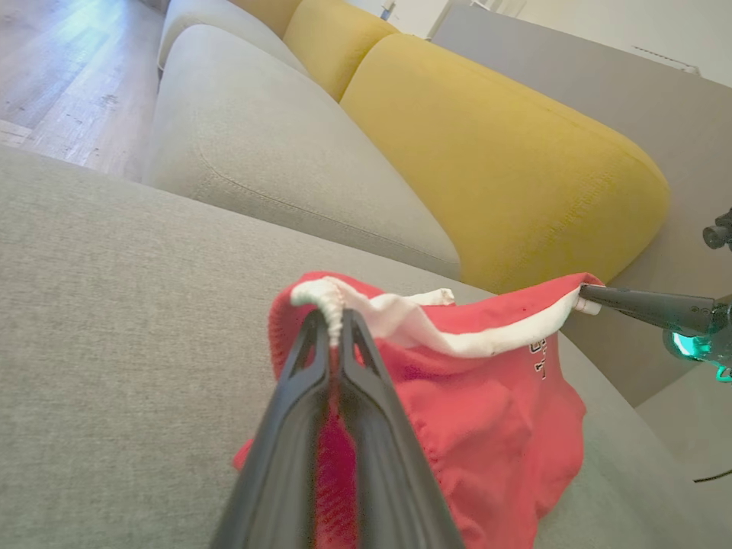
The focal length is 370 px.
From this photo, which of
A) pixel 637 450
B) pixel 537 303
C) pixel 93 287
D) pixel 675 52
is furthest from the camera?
pixel 675 52

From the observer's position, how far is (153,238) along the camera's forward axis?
237 millimetres

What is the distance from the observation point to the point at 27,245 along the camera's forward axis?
0.574 ft

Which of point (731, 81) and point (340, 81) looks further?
point (340, 81)

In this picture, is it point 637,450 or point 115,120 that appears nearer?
point 637,450

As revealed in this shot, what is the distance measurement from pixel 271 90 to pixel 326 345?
2.877ft

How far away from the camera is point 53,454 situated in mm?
117

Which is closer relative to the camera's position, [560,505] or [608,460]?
[560,505]

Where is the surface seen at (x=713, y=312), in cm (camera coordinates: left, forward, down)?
(-24.0, 26.9, 2.6)

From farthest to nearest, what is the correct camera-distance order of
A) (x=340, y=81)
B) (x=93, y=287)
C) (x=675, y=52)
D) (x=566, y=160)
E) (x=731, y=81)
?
(x=340, y=81) → (x=675, y=52) → (x=731, y=81) → (x=566, y=160) → (x=93, y=287)

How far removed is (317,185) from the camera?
0.57 metres

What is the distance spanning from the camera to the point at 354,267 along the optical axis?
37.4 cm

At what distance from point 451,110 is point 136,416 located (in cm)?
103.7

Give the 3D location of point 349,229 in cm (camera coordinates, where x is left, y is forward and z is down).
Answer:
(2.6, 58.4, -6.9)

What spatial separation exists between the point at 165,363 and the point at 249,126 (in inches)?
20.40

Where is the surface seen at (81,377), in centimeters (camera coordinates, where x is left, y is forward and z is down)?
(11.8, 14.2, 4.3)

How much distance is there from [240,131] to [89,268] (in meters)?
0.44

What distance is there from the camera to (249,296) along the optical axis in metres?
0.24

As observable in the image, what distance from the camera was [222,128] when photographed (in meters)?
0.55

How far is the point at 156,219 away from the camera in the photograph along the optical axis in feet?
0.85

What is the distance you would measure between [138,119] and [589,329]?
147.1 cm

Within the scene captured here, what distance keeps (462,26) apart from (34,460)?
186.4cm

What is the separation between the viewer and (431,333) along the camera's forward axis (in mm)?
151
